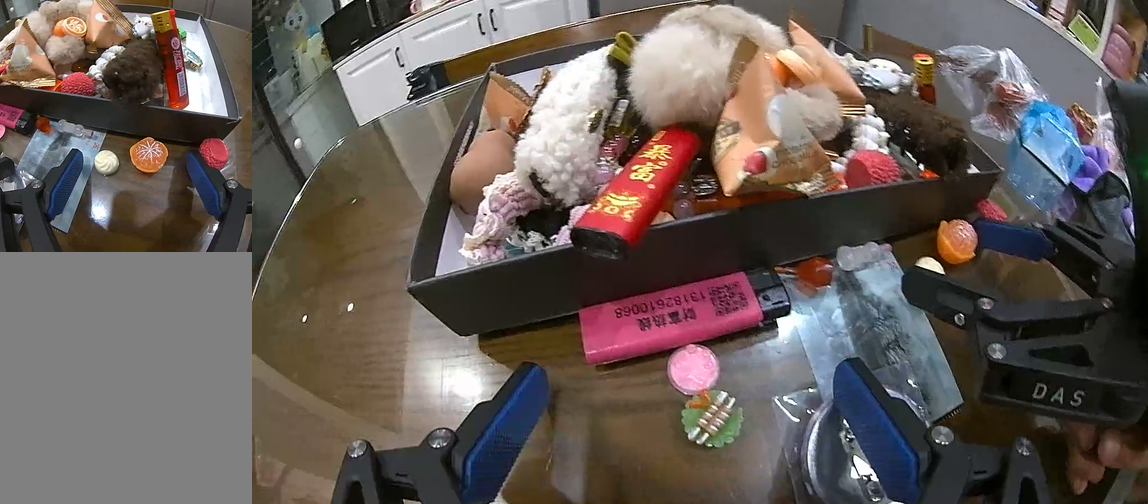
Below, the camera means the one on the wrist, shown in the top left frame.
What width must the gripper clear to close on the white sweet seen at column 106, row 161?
approx. 1.9cm
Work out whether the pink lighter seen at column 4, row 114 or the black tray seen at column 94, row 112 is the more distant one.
the pink lighter
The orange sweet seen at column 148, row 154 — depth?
approx. 10.6cm
